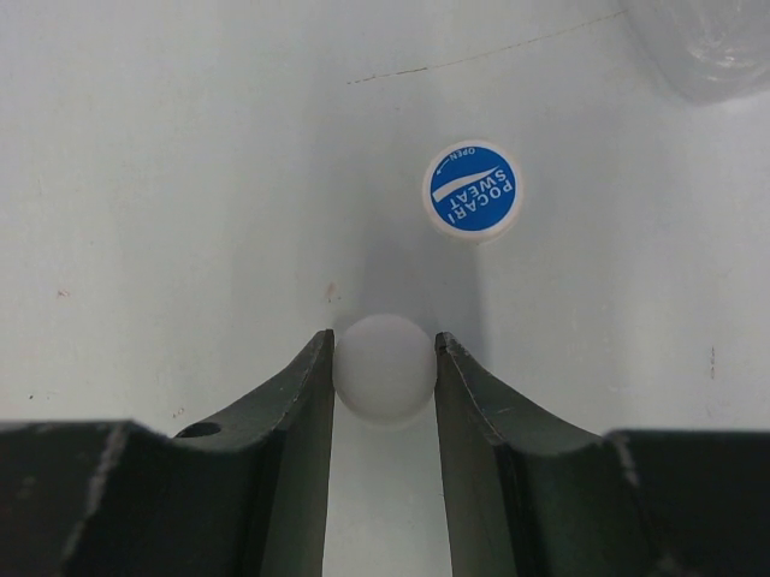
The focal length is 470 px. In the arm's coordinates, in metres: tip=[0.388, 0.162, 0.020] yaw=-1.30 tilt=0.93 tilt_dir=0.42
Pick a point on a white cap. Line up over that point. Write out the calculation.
White cap: at (383, 368)
Spot straight below the gripper: (386, 344)
Gap right in the picture ≈ 0.002 m
Gap up in the picture ≈ -0.006 m
Picture right, in the arm's axes = (cos(yaw), sin(yaw)) = (cos(-1.30), sin(-1.30)) = (0.267, -0.964)
Picture up, in the arm's axes = (-sin(yaw), cos(yaw)) = (0.964, 0.267)
Move = gap right · picture right + gap up · picture up = 0.002 · (0.267, -0.964) + (-0.006) · (0.964, 0.267) = (-0.005, -0.004) m
Goal = tip + move = (0.388, 0.162) + (-0.005, -0.004) = (0.383, 0.158) m
Distance to move = √((-0.005)² + (-0.004)²) = 0.006 m
Already lined up (within 0.02 m)? 0.006 < 0.02, so yes
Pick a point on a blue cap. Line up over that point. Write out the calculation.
Blue cap: at (473, 190)
Spot straight below the gripper: (386, 344)
Gap right in the picture ≈ 0.028 m
Gap up in the picture ≈ 0.045 m
Picture right, in the arm's axes = (cos(yaw), sin(yaw)) = (cos(-1.30), sin(-1.30)) = (0.267, -0.964)
Picture up, in the arm's axes = (-sin(yaw), cos(yaw)) = (0.964, 0.267)
Move = gap right · picture right + gap up · picture up = 0.028 · (0.267, -0.964) + 0.045 · (0.964, 0.267) = (0.051, -0.015) m
Goal = tip + move = (0.388, 0.162) + (0.051, -0.015) = (0.439, 0.147) m
Distance to move = √(0.051² + (-0.015)²) = 0.053 m
Already lined up (within 0.02 m)? 0.053 ≥ 0.02, so no
